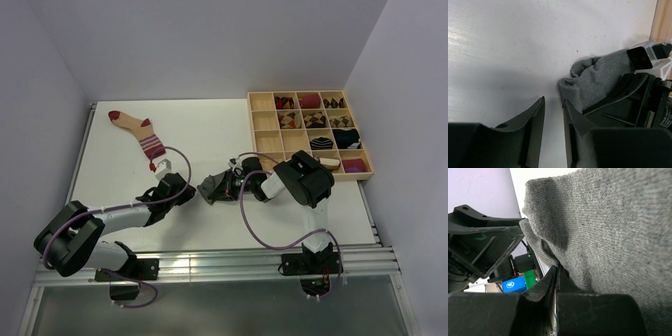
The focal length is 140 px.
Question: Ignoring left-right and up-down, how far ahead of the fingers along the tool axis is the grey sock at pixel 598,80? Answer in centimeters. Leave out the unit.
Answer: 6

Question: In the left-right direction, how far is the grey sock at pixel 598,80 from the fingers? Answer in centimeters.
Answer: right by 7

